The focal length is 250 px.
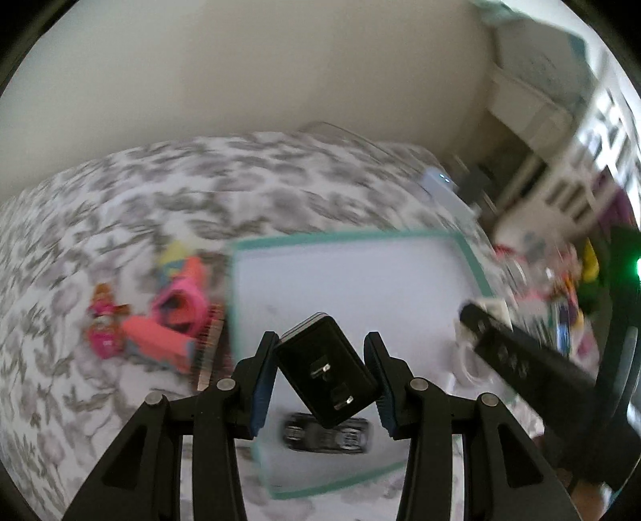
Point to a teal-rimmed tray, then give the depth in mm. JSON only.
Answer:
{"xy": [349, 237], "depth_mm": 267}

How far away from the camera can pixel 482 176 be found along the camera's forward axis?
11.83 inches

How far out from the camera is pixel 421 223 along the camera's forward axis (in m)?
0.34

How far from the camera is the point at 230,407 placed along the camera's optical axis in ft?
0.23

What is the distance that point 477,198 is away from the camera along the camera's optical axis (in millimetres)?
327

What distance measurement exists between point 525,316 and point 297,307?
374mm

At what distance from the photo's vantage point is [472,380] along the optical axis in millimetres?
206

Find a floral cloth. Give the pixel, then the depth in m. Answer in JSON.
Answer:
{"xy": [140, 192], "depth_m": 0.285}

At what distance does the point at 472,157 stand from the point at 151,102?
0.72 meters

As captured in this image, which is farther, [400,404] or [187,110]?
[187,110]

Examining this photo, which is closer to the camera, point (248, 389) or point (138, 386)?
point (248, 389)

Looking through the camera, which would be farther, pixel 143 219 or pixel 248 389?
pixel 143 219

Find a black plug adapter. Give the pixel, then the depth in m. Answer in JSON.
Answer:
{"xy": [327, 371], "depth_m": 0.097}

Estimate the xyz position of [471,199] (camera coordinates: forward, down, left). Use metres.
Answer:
(0.337, -0.125, -0.250)

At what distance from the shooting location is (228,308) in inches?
8.83

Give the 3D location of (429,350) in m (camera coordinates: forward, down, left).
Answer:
(0.239, 0.080, -0.118)

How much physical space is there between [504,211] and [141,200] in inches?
25.77

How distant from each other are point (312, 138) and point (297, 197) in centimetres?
17.8

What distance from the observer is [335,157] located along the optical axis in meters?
0.39

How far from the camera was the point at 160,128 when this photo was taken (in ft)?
1.15
